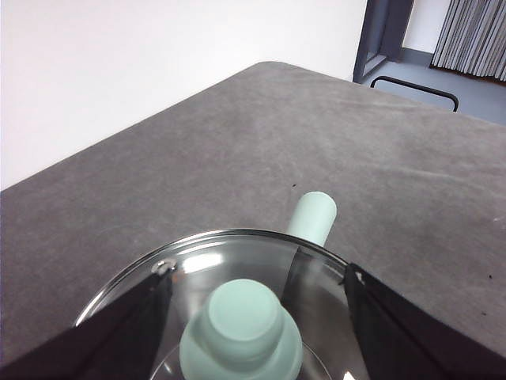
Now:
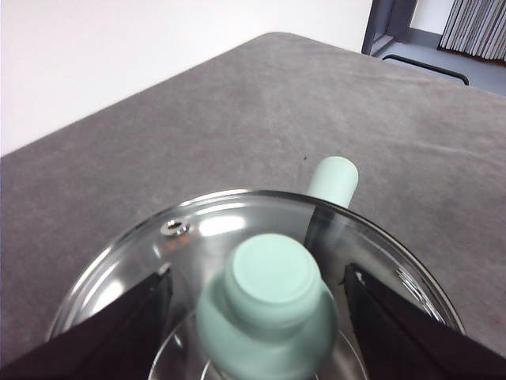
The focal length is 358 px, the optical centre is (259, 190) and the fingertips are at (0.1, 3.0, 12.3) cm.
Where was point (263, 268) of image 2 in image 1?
[234, 310]
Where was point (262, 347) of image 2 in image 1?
[235, 376]
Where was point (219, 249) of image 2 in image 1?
[205, 284]
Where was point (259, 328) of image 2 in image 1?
[230, 362]
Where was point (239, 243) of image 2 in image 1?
[215, 287]
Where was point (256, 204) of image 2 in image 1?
[239, 242]
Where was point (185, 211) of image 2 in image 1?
[174, 250]
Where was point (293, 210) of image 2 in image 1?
[274, 248]
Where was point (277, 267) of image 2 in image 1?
[245, 310]
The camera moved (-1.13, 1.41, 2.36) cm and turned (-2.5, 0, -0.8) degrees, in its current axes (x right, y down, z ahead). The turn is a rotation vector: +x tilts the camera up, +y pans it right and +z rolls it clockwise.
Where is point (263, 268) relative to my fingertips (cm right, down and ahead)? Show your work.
Match in image 1: (234, 310)
Lens distortion: small
Without the rotation = (234, 310) rotated by (2.5, 0, 0.8) degrees = (233, 293)
Parallax in x = 233 - 263 = -30 px
Pixels from centre = 233 - 259 = -26 px
Depth = (focal length × move right - pixels from centre × move ahead) / parallax = (358 × (-1.13) - (-26) × 2.36) / (-30) = (-404.54 - (-61.36)) / (-30) = -343.18 / (-30) = 11.4 cm
Right of the camera = (x - centre x) × depth / focal length = (263 - 259) × 11.4 / 358 = 0.1 cm
Down from the camera = (y - centre y) × depth / focal length = (268 - 190) × 11.4 / 358 = 2.5 cm
From the fingertips = (right, down, depth) - fingertips = (0.1, 2.5, 11.4) - (0.1, 3.0, 12.3) = (0.0, -0.5, -0.9) cm
Would the fingertips close on that exact spot? yes
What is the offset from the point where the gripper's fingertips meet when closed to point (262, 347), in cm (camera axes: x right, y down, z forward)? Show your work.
Match in image 1: (235, 376)
Lens distortion: small
Without the rotation = (235, 376) rotated by (2.5, 0, 0.8) degrees = (233, 356)
Parallax in x = 233 - 262 = -29 px
Pixels from centre = 233 - 259 = -26 px
Depth = (focal length × move right - pixels from centre × move ahead) / parallax = (358 × (-1.13) - (-26) × 2.36) / (-29) = (-404.54 - (-61.36)) / (-29) = -343.18 / (-29) = 11.8 cm
Right of the camera = (x - centre x) × depth / focal length = (262 - 259) × 11.8 / 358 = 0.1 cm
Down from the camera = (y - centre y) × depth / focal length = (347 - 190) × 11.8 / 358 = 5.2 cm
From the fingertips = (right, down, depth) - fingertips = (0.1, 5.2, 11.8) - (0.1, 3.0, 12.3) = (0.0, 2.2, -0.5) cm
Would the fingertips close on that exact spot? no
